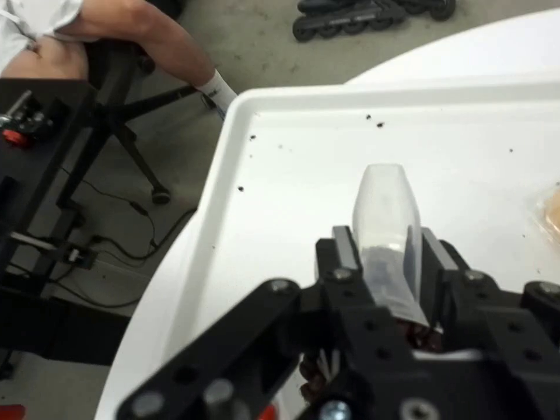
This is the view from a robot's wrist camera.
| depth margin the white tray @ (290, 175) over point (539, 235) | 4.8 inches |
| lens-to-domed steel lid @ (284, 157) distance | no domed steel lid in this image |
